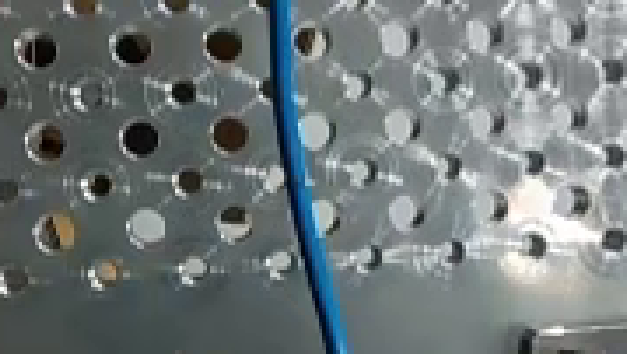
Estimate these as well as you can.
1. What is the distance between the camera and the point at 569,8?
That's 0.249 metres.
2. distance camera the point at 506,264
Estimated at 0.248 metres.
3. please estimate depth for the point at 408,68
The camera is 0.244 metres from the point at 408,68.
4. If I'm looking through this camera, how far away is the point at 155,40?
Its depth is about 0.238 metres.
5. From where this photo was taken, how far away is the point at 236,327?
That's 0.241 metres.
